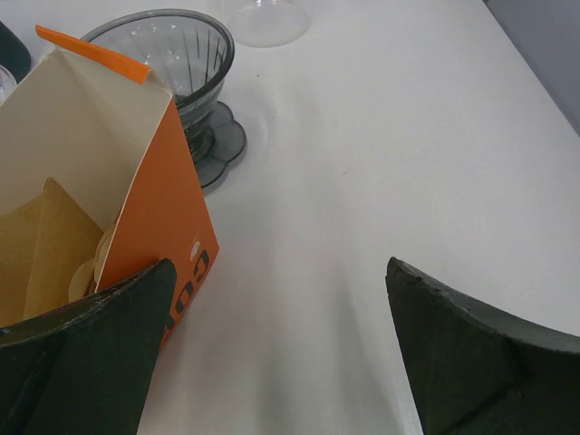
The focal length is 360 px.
<question>Between the smoky-grey ribbed dripper @ (172, 45) and the open orange box @ (154, 208), which is further from where the shot was taken?
1. the open orange box
2. the smoky-grey ribbed dripper</question>
<answer>2. the smoky-grey ribbed dripper</answer>
<question>Does the point at (227, 256) sit beyond the 30 centimetres mark from the camera?
1. No
2. Yes</question>
<answer>1. No</answer>
<question>closer one? the point at (391, 215) / the point at (256, 76)
1. the point at (256, 76)
2. the point at (391, 215)</question>
<answer>2. the point at (391, 215)</answer>
<question>Which would the camera see as farther away: the point at (554, 108) or the point at (142, 286)?
1. the point at (554, 108)
2. the point at (142, 286)</question>
<answer>1. the point at (554, 108)</answer>
<question>Tell me the distance between the smoky-grey ribbed dripper @ (172, 45) and the point at (335, 185).
1. 32 centimetres
2. 15 centimetres</question>
<answer>2. 15 centimetres</answer>
<question>Checking: how far is the point at (376, 388) from my camera right now?
1. 11 centimetres
2. 4 centimetres
3. 19 centimetres
4. 7 centimetres</question>
<answer>3. 19 centimetres</answer>
<question>Let me check the distance from the point at (554, 108) to the point at (142, 286).
1. 33 centimetres
2. 56 centimetres</question>
<answer>1. 33 centimetres</answer>
<question>Does the point at (335, 185) fall at a range of less than 60 centimetres from the camera?
1. Yes
2. No</question>
<answer>1. Yes</answer>
